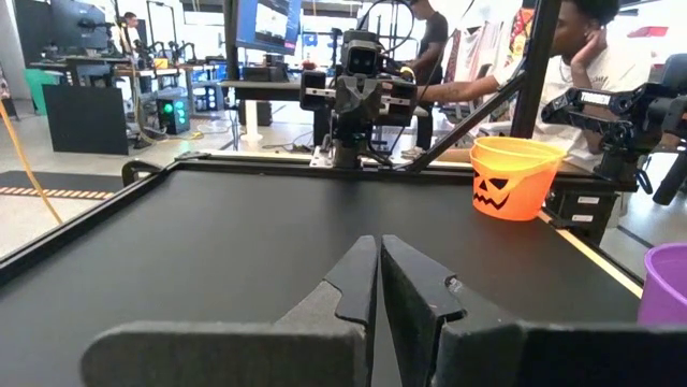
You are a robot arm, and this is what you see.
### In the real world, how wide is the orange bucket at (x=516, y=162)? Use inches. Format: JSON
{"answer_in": 4.7}

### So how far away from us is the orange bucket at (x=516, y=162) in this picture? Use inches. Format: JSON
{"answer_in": 21.3}

